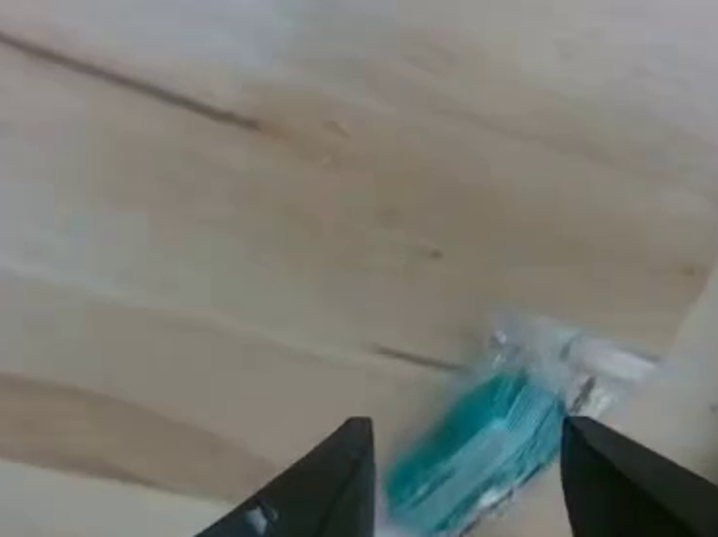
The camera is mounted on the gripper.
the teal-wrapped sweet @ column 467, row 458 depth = 142 mm
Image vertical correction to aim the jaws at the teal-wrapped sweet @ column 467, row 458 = down
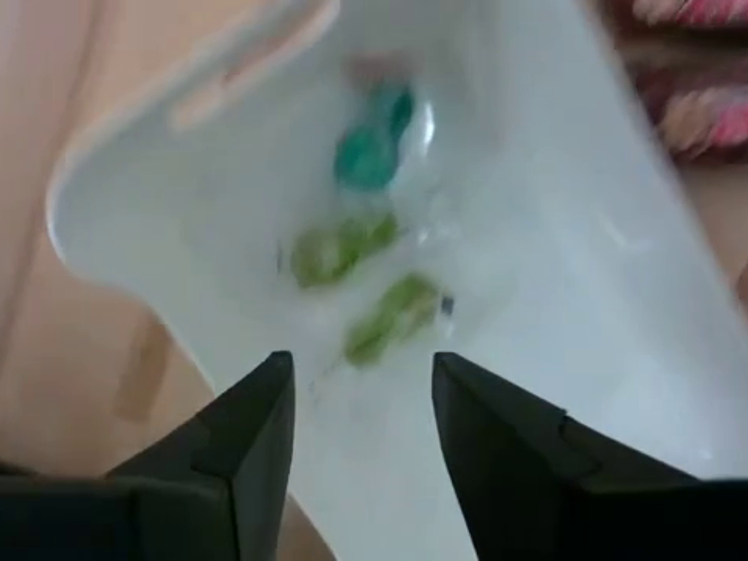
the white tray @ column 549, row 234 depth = 200 mm
